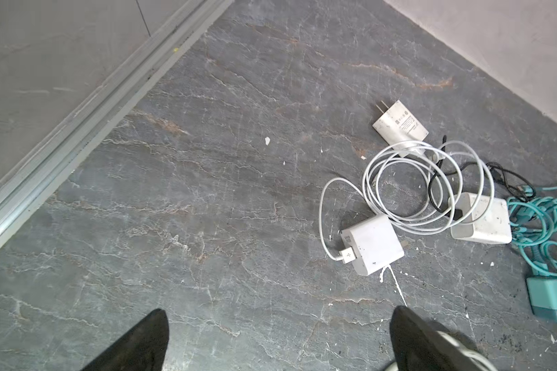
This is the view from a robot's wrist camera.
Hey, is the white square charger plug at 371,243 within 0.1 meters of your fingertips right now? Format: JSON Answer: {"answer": false}
